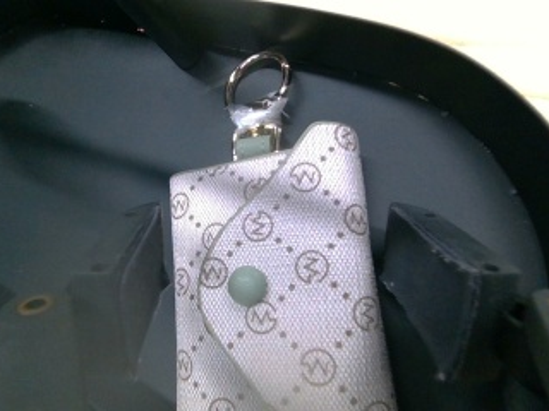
Can you see whether the spot at pixel (323, 19) or the spot at pixel (153, 105) is farther from the camera?
The spot at pixel (153, 105).
How far is the spot at pixel (407, 76) from me, looking through this camera?
Roughly 0.120 meters.
How much distance separates the camera from the spot at pixel (359, 271)?
Roughly 0.098 meters.
I'd like to know the distance between the spot at pixel (319, 297) and the spot at pixel (407, 76).
Roughly 0.075 meters.
How much further from the camera does the spot at pixel (105, 151) appear to be than the spot at pixel (168, 324)?
Roughly 0.024 meters.
